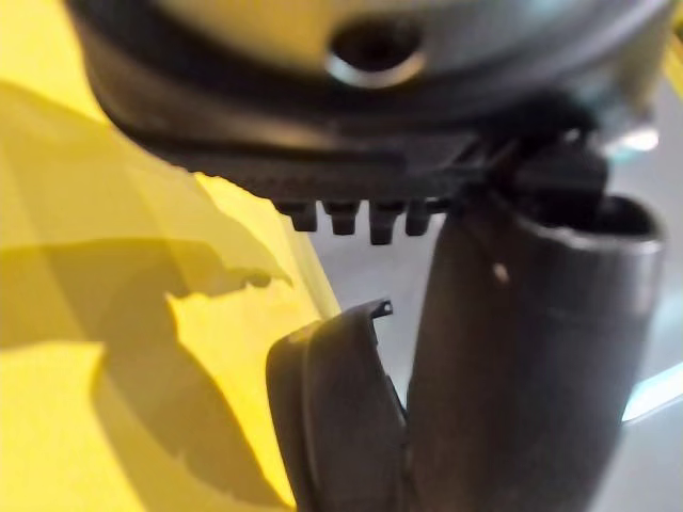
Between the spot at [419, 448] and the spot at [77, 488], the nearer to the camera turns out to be the spot at [77, 488].
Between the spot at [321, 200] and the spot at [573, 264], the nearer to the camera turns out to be the spot at [573, 264].
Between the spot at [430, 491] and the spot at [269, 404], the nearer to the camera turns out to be the spot at [430, 491].
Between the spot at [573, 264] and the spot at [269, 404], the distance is 4.2 inches.
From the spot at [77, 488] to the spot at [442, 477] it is 2.5 inches.
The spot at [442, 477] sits 2.6 inches from the camera.
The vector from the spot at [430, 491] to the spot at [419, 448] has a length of 0.4 inches.
